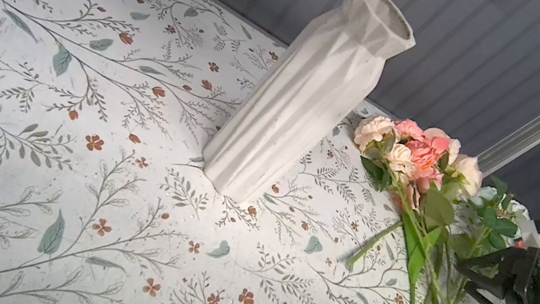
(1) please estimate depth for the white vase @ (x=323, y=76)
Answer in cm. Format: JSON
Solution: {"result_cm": 32.7}
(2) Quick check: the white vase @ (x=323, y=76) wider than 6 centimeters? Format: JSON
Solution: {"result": true}
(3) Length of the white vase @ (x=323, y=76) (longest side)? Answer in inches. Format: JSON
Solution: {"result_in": 9.6}
